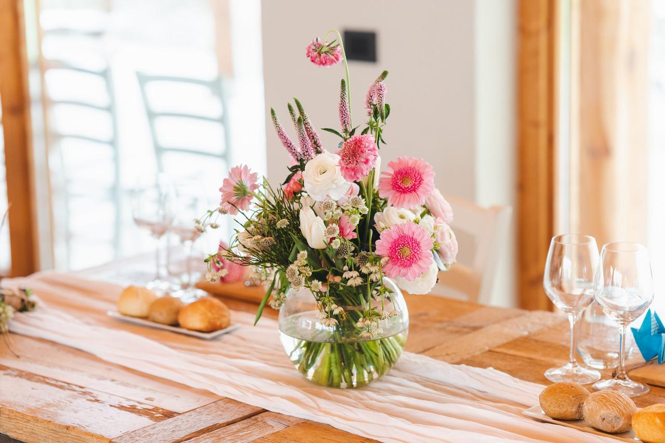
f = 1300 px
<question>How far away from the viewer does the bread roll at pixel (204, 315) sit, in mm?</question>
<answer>2117</answer>
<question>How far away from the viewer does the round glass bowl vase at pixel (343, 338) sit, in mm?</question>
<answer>1800</answer>
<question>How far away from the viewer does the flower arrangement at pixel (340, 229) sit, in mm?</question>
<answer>1745</answer>
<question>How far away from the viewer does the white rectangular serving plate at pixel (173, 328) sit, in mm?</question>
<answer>2137</answer>
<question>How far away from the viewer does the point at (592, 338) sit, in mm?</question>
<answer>1929</answer>
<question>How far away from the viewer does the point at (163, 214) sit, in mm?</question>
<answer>2277</answer>
